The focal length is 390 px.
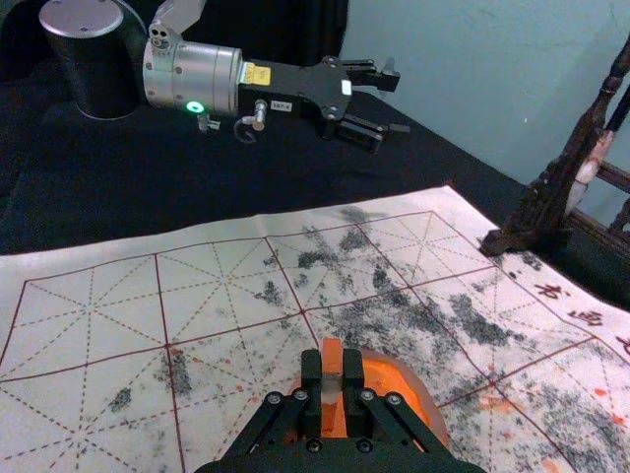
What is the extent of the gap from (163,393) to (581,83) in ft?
1.666

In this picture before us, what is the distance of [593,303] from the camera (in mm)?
326

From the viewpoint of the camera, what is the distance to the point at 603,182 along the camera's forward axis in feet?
1.335

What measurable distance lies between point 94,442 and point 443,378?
212 millimetres

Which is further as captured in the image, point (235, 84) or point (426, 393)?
point (235, 84)

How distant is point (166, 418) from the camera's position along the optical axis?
22.1cm

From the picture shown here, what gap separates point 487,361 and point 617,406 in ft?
0.254

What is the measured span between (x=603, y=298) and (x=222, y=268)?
32.9 cm

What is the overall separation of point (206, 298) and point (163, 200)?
0.153m

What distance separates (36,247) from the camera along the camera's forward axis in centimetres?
33.1

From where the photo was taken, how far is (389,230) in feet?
1.301

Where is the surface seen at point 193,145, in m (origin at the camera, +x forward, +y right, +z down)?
(0.516, -0.159, -0.122)

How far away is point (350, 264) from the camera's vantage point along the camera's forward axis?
0.348 metres

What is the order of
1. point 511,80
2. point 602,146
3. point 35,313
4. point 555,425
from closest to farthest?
1. point 555,425
2. point 35,313
3. point 602,146
4. point 511,80

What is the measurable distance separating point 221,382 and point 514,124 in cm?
48.0

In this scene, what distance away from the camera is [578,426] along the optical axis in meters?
0.230

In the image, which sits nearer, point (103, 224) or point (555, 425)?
point (555, 425)

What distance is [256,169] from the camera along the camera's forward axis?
18.76 inches

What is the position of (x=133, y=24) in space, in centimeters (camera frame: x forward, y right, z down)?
(30.4, -14.2, -16.8)

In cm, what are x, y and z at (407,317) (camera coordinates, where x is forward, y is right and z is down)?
(30.0, 7.3, 6.3)

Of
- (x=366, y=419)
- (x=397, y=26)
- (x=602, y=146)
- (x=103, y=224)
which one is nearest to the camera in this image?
(x=366, y=419)

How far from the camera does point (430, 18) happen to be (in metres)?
0.619

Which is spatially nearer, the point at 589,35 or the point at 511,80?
the point at 589,35
